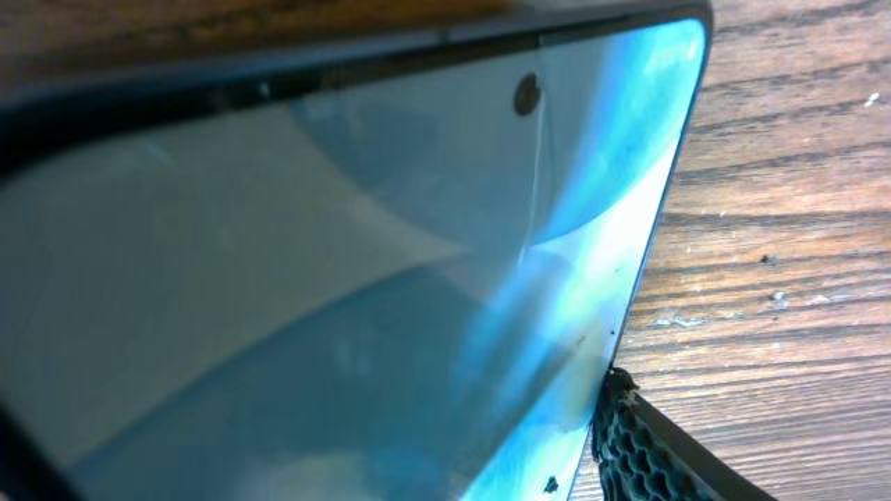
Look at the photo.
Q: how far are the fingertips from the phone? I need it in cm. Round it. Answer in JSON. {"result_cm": 5}
